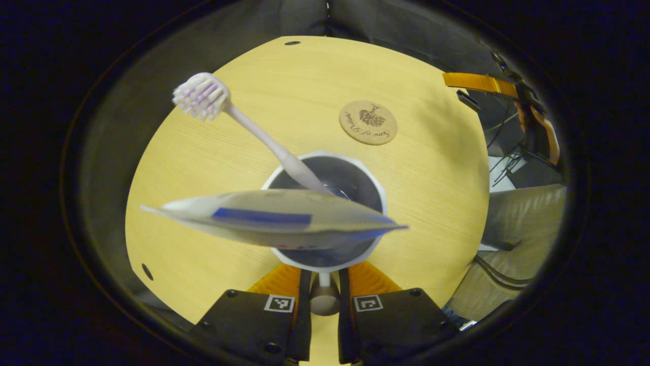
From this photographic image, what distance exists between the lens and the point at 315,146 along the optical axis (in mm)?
169

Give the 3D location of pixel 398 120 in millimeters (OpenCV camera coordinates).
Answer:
(93, -92, 175)

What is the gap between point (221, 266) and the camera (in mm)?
137

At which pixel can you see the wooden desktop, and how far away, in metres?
(203, 168), 0.168 metres

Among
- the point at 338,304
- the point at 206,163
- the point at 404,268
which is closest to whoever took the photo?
the point at 338,304

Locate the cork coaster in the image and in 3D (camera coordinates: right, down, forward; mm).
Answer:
(367, 122), at (51, -84, 174)

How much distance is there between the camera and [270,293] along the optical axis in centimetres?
6.9

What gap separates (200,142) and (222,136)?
4.5 cm

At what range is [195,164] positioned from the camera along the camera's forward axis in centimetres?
17.1

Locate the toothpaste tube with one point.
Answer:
[273, 219]

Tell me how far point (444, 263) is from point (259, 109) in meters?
0.33

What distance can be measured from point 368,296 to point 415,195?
13.0 centimetres

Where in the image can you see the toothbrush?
(267, 140)

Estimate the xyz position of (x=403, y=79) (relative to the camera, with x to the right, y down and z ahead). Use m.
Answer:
(0.137, -0.209, 0.197)

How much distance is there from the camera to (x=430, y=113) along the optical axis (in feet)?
0.59

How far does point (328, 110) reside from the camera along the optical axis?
0.18m

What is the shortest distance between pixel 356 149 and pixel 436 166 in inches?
4.08

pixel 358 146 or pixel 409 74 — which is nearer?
pixel 358 146

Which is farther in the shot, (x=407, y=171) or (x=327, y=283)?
(x=407, y=171)

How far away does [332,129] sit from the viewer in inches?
6.83

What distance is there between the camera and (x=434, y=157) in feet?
0.54

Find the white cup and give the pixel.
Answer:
[361, 187]
